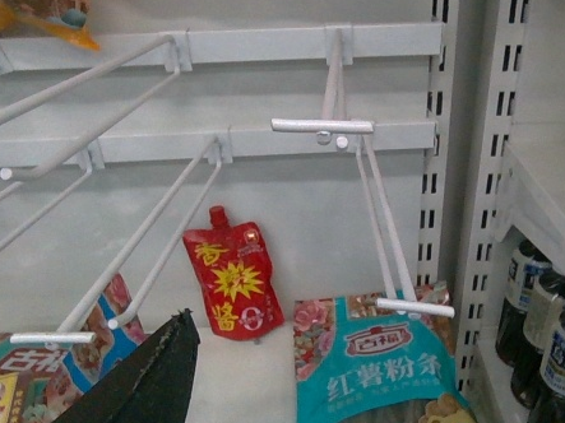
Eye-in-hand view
Input: How far off are the gripper fingertips from the teal snack bag near 392,412, in centimetres? Digits only.
Output: 43.3
